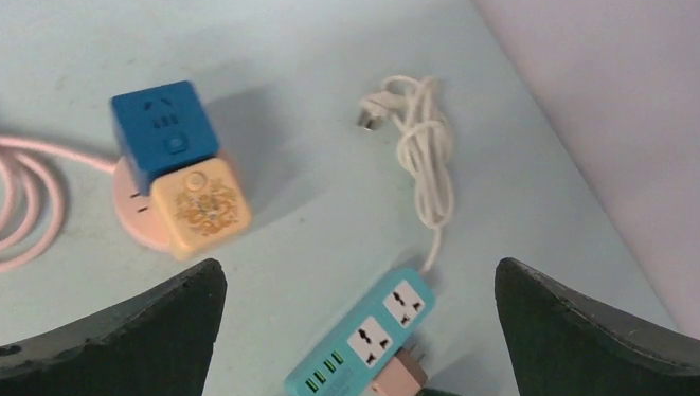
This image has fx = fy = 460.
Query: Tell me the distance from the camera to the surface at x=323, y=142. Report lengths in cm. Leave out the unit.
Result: 47.4
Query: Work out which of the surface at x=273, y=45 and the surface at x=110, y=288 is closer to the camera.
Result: surface at x=110, y=288
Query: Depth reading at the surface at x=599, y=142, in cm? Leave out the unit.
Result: 59.0
